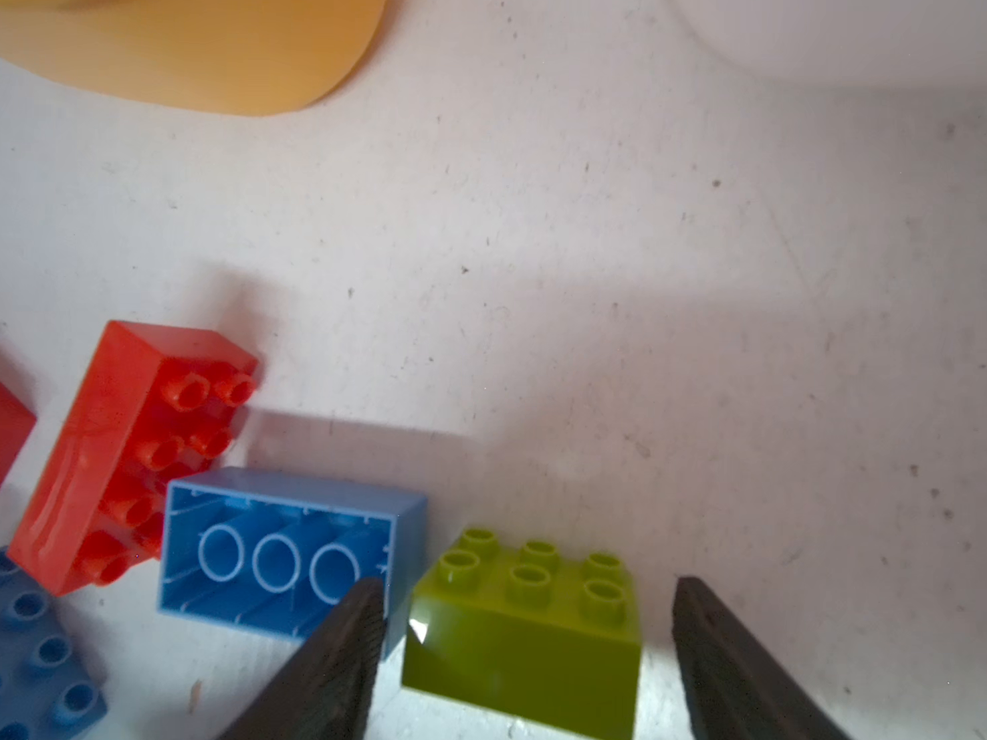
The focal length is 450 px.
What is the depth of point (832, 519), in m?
0.11
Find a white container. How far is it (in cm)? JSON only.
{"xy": [826, 15], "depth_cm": 11.1}
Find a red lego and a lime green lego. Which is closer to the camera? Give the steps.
Red lego: at (166, 386), depth ~ 11.5 cm
Lime green lego: at (523, 636), depth ~ 9.3 cm
Comparison: 9.3 < 11.5
Closer to the camera: lime green lego
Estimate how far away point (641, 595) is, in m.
0.12
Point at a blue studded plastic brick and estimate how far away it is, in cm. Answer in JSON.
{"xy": [1, 689], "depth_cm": 12.8}
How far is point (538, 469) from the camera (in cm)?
12.2
